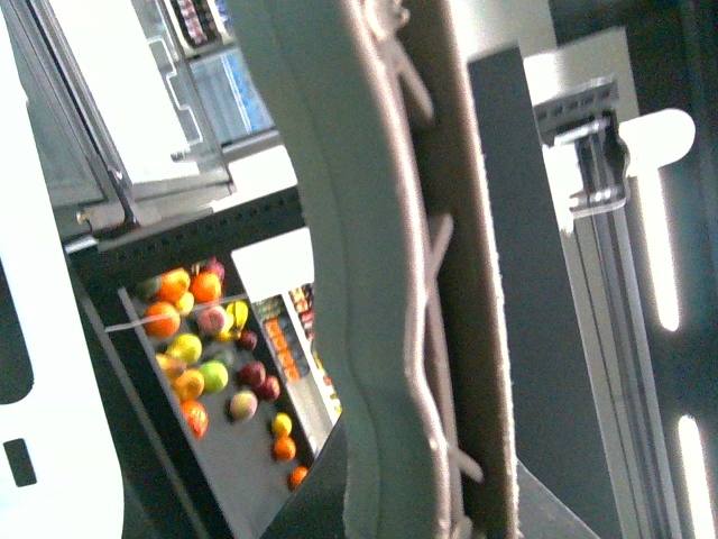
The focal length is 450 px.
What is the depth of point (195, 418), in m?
0.97
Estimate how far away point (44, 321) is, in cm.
19.2
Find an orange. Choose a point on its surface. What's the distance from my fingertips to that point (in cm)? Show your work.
Where the fingertips would meet: at (397, 368), depth ≈ 10.2 cm
Orange: at (160, 328), depth ≈ 98.0 cm
Forward = object depth - fingertip depth = 98.0 - 10.2 = 87.8 cm
Right of the fingertips ≈ -44.4 cm
Down from the fingertips ≈ 9.8 cm
Total distance = sqrt(forward^2 + right^2 + down^2) = sqrt(87.8^2 + (-44.4)^2 + 9.8^2) = 98.9 cm
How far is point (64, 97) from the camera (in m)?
0.71
